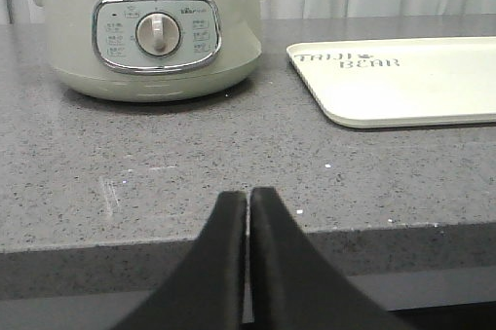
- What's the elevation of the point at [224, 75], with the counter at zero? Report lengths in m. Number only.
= 0.032
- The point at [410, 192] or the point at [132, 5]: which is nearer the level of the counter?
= point at [410, 192]
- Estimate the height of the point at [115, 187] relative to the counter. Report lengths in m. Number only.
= 0.000
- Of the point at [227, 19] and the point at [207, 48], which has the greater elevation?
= point at [227, 19]
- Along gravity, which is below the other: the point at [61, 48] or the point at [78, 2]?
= point at [61, 48]
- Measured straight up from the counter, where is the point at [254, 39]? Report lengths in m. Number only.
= 0.059
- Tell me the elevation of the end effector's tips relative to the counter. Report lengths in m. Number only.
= 0.122
